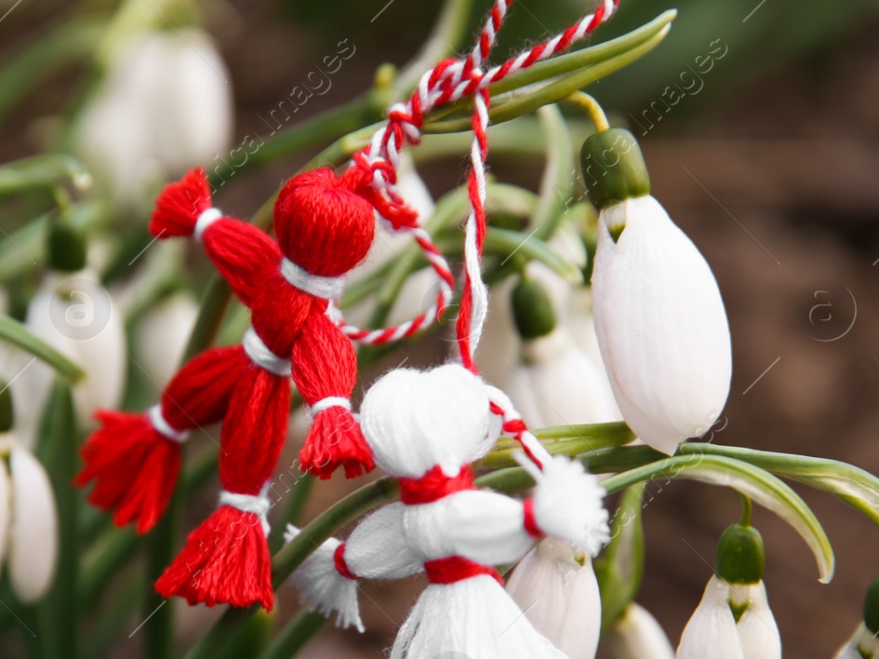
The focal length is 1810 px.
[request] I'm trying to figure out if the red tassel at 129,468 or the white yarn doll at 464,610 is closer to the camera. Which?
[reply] white yarn doll
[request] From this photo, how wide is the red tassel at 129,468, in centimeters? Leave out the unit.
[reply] 1
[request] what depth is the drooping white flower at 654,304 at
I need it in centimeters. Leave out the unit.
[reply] 16
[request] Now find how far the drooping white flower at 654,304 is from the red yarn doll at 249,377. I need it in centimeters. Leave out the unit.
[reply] 4
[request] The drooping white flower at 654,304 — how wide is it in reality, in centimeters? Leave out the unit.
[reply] 1
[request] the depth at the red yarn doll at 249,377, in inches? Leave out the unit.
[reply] 7
